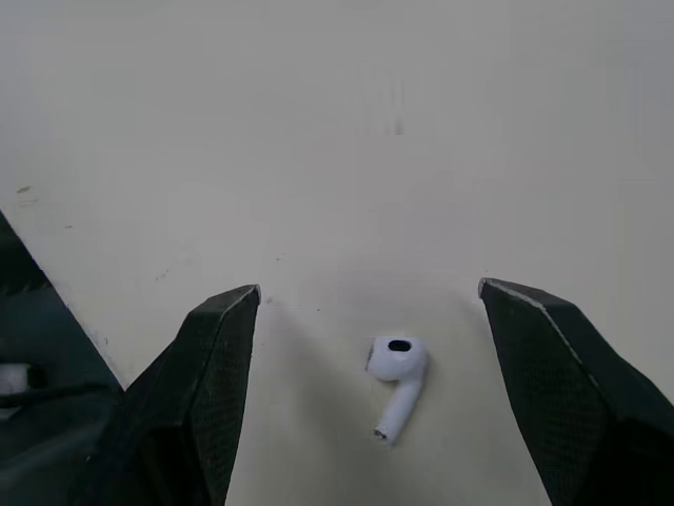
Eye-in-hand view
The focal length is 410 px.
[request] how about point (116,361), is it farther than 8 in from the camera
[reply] no
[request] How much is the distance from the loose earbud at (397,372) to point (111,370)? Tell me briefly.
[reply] About 3.5 in apart.
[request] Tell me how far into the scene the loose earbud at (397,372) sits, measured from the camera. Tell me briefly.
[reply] 4.6 in, roughly.
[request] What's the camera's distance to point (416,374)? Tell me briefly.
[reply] Point (416,374) sits about 4.6 in away.
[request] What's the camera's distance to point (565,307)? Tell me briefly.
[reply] I'd estimate 2.9 in.
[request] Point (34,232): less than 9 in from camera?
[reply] yes
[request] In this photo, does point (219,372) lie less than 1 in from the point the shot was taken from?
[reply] no
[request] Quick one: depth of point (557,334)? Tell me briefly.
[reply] Its depth is about 2.7 in.
